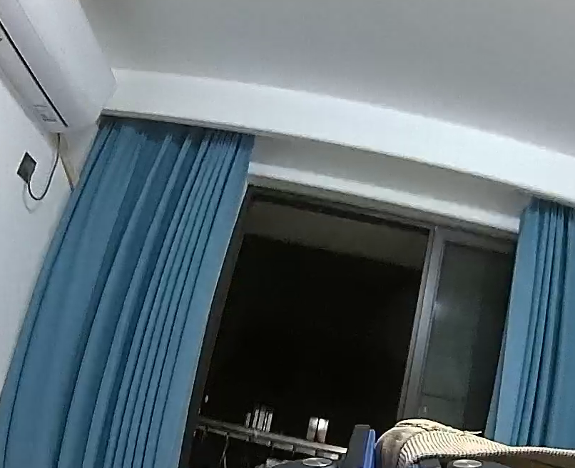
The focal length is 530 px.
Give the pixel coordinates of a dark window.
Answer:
[322,336]

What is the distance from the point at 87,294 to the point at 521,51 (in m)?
1.918

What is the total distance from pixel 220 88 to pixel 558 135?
54.45 inches

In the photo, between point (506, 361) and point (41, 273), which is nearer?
point (506, 361)

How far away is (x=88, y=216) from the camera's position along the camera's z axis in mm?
2317

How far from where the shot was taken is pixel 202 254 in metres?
2.229

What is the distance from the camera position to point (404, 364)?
215.1 centimetres

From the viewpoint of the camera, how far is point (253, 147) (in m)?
2.363

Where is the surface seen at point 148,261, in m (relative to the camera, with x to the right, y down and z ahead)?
(-0.596, 0.105, 2.229)

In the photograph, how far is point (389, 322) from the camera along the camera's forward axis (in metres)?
2.270

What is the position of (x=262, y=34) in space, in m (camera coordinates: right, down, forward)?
(-0.111, -0.724, 1.859)

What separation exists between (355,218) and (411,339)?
1.972 ft

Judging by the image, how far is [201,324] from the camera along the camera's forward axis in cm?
212.1

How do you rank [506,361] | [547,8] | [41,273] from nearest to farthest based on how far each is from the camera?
1. [547,8]
2. [506,361]
3. [41,273]

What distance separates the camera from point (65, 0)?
1564 mm

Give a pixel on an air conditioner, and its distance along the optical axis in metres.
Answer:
(30, 28), 1.434 metres

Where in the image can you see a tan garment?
(398, 458)

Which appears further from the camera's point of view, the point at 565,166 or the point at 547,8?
the point at 565,166

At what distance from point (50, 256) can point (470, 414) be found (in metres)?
1.951

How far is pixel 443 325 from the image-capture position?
2.162 meters
